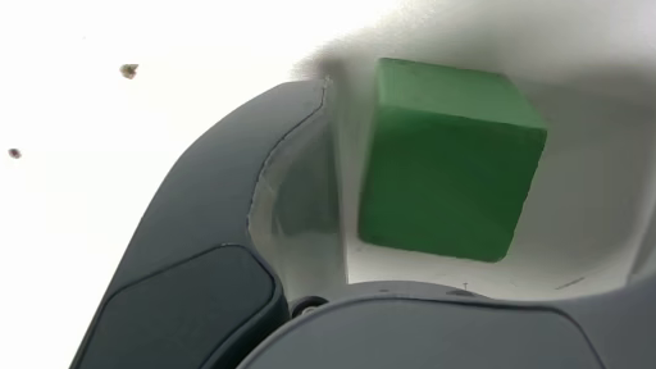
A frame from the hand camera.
distance from camera to the green cube?
approx. 122 millimeters
Quick check: width of the green cube?
approx. 41 millimeters
